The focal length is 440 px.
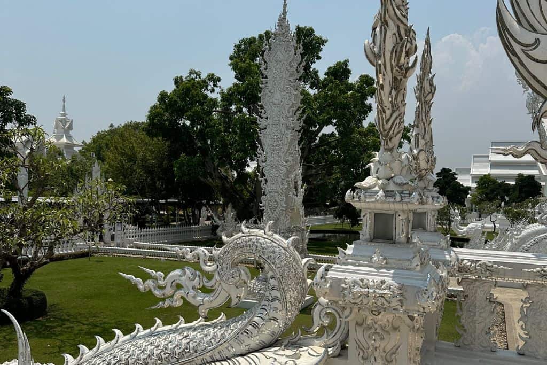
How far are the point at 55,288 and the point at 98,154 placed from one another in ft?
95.2

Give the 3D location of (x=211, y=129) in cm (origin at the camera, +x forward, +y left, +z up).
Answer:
(1670, 232, 199)

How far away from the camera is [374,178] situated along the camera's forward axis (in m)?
2.93

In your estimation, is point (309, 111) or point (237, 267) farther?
point (309, 111)

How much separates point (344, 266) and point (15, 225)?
5.41 metres

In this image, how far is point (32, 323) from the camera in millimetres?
7070

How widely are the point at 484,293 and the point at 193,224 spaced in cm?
1927

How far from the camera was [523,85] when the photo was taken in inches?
328

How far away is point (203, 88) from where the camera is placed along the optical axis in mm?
17625

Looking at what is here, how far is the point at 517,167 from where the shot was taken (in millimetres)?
41375

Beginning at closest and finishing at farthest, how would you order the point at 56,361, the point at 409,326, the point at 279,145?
1. the point at 409,326
2. the point at 56,361
3. the point at 279,145

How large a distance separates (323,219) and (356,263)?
29558 millimetres

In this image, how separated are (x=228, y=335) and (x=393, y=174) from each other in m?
1.53

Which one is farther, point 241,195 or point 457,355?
point 241,195

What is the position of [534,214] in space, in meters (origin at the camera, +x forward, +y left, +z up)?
(15.92, -9.36, -1.15)

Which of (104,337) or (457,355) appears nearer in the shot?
(457,355)

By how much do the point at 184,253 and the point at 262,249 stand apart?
2.08 feet

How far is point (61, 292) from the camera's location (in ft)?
29.7

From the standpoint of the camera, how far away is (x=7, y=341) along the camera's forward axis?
242 inches

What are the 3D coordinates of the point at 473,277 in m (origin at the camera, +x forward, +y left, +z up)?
(3.35, -1.50, -0.71)

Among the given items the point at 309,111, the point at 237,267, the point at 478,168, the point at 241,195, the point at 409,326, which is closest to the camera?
the point at 409,326

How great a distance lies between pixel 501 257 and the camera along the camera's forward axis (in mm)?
3350

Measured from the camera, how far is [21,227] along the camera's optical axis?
6.28m
